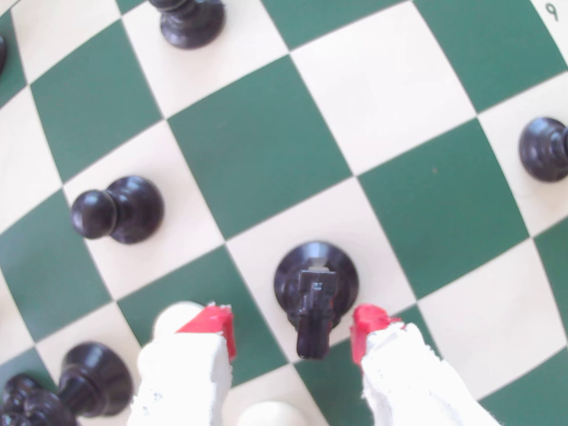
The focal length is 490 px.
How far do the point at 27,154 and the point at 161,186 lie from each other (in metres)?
0.049

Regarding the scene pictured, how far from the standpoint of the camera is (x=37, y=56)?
12.8cm

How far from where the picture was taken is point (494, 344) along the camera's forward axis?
121mm

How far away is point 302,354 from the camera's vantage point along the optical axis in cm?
9.5

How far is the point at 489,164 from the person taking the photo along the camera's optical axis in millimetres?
119

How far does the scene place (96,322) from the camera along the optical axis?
12.9 centimetres

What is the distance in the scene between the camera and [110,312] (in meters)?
0.128

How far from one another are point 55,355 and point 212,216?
70 mm

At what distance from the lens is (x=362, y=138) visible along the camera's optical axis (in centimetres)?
12.2

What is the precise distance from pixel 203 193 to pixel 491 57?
8.7cm

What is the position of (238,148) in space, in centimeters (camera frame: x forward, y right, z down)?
(12.4, -1.2, -1.7)

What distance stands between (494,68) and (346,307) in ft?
0.251

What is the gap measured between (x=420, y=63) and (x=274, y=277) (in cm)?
6.8

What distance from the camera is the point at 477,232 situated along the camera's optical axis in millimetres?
120

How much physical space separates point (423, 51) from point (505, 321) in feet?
0.255

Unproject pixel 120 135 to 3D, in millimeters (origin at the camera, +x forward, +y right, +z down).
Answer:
(127, -46, -21)

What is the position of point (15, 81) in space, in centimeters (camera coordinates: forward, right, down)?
(12.9, -8.9, -4.3)

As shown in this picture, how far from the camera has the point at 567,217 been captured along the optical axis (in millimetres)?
118
